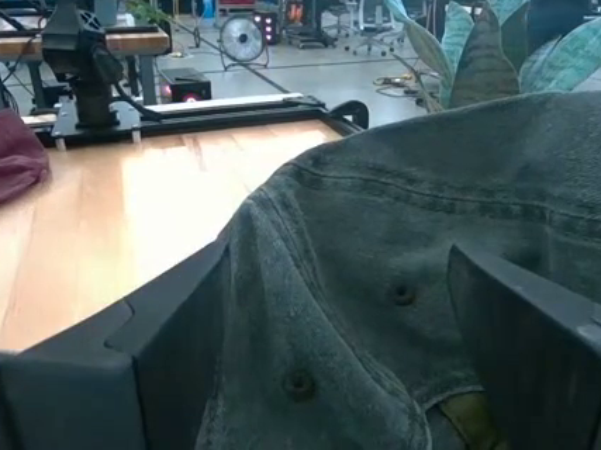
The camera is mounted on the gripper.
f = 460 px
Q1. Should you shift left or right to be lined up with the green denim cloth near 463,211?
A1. right

